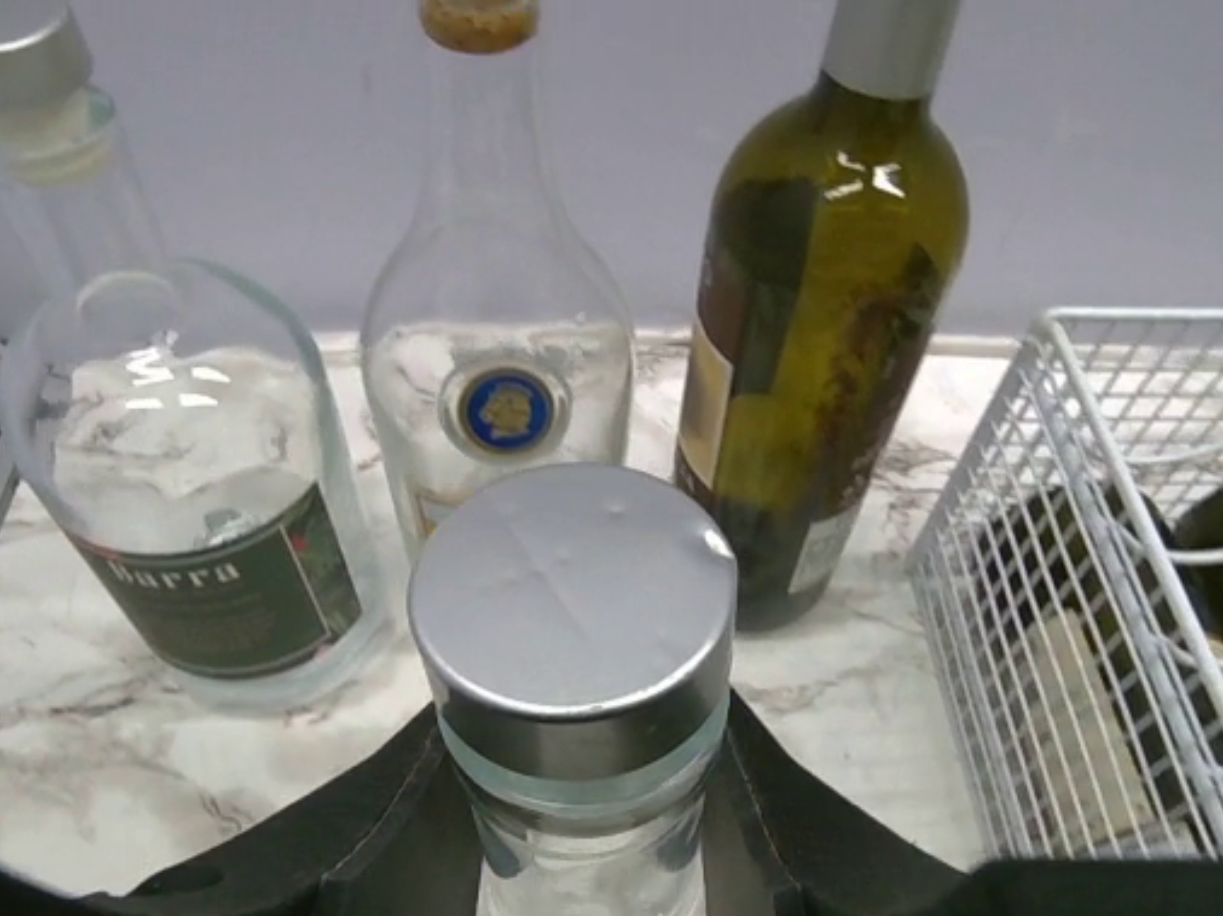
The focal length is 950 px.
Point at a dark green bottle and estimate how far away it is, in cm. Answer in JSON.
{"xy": [822, 283], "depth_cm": 25.7}
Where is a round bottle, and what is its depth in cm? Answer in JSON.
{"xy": [196, 501], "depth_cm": 26.8}
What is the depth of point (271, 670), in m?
0.340
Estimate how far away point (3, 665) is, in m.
0.373
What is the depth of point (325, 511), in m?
0.303
